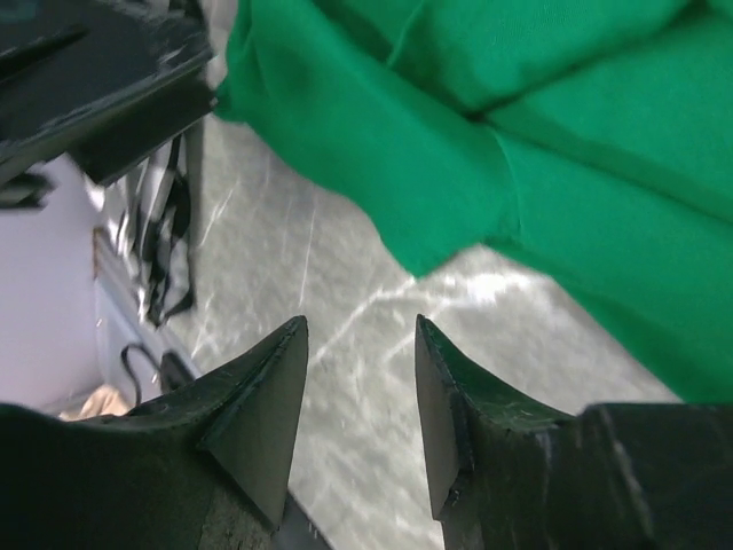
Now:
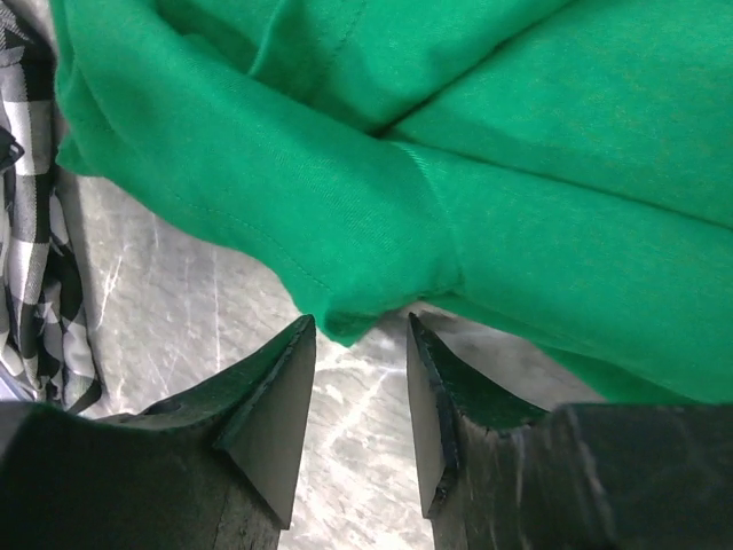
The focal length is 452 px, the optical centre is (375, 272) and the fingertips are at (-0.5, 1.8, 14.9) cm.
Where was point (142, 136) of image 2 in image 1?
[291, 101]
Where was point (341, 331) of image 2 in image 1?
[415, 266]
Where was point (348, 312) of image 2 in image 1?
[427, 250]
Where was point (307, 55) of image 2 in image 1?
[426, 53]
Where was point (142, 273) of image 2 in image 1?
[249, 206]
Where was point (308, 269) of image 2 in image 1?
[400, 214]
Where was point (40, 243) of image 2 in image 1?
[170, 170]
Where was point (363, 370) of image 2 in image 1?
[427, 301]
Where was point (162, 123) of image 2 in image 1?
[310, 93]
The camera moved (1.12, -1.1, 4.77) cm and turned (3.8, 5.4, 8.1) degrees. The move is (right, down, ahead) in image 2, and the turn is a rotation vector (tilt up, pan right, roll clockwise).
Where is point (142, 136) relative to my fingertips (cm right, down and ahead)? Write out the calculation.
Match in image 1: (291, 101)
Lens distortion: small
With the camera's turn undone = (291, 101) rotated by (-3.8, -5.4, -8.1) degrees = (227, 147)
Parallax in x = 227 - 142 = 85 px
Pixels from centre = 227 - 375 = -148 px
Depth = (focal length * move right - pixels from centre * move ahead) / parallax = (452 * 1.12 - (-148) * 4.77) / 85 = (506.24 - (-705.96)) / 85 = 1212.2 / 85 = 14.3 cm
Right of the camera = (x - centre x) * depth / focal length = (142 - 375) * 14.3 / 452 = -7.4 cm
Down from the camera = (y - centre y) * depth / focal length = (136 - 272) * 14.3 / 452 = -4.3 cm
Offset = (right, down, depth) - fingertips = (-7.4, -4.3, 14.3) - (-0.5, 1.8, 14.9) = (-6.9, -6.1, -0.6) cm
Between the fingers? no
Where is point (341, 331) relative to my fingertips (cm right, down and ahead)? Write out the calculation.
Match in image 1: (415, 266)
Lens distortion: small
With the camera's turn undone = (415, 266) rotated by (-3.8, -5.4, -8.1) degrees = (373, 293)
Parallax in y = 293 - 331 = -38 px
Pixels from centre = 293 - 272 = 21 px
Depth = (focal length * move down - pixels from centre * move ahead) / parallax = (452 * (-1.1) - 21 * 4.77) / (-38) = (-497.2 - 100.17) / (-38) = -597.37 / (-38) = 15.7 cm
Right of the camera = (x - centre x) * depth / focal length = (341 - 375) * 15.7 / 452 = -1.2 cm
Down from the camera = (y - centre y) * depth / focal length = (331 - 272) * 15.7 / 452 = 2.0 cm
Offset = (right, down, depth) - fingertips = (-1.2, 2.0, 15.7) - (-0.5, 1.8, 14.9) = (-0.7, 0.2, 0.8) cm
Between the fingers? yes
